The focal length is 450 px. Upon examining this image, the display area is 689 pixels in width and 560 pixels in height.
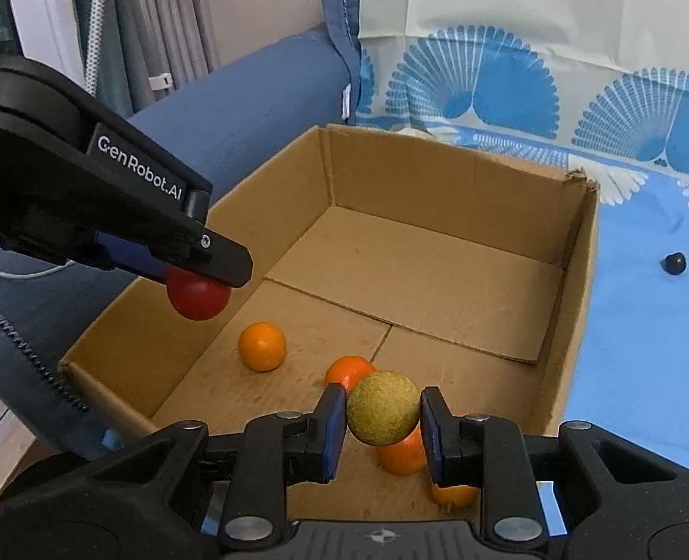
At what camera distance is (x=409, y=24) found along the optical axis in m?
0.604

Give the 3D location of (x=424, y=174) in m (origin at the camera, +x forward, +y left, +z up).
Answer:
(0.434, -0.077, 0.103)

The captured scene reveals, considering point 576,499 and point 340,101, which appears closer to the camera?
point 576,499

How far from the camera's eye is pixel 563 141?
60.2cm

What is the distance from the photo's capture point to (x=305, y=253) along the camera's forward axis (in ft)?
1.522

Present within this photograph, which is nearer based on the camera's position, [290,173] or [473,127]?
[290,173]

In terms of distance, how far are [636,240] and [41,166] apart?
56.1 centimetres

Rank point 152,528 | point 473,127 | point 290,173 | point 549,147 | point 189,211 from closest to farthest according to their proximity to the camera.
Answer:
point 152,528 → point 189,211 → point 290,173 → point 549,147 → point 473,127

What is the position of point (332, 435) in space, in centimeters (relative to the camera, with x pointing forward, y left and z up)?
(10.4, 0.3, -3.7)

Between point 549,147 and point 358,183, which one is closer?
point 358,183

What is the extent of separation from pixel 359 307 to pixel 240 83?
1.138ft

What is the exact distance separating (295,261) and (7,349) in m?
0.284

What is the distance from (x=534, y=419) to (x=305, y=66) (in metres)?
0.554

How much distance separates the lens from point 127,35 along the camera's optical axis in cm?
73.3

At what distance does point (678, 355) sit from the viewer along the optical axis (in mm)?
346

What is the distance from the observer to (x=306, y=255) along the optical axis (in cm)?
46.2

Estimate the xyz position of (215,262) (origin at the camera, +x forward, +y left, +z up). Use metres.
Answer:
(0.179, 0.052, 0.007)

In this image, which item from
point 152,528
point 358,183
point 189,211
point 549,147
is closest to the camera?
point 152,528

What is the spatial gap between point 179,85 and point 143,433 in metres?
0.937

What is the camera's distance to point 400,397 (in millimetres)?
128

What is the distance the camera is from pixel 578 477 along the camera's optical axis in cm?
7.0

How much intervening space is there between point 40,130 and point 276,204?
0.352m

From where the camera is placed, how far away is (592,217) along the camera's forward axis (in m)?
0.316
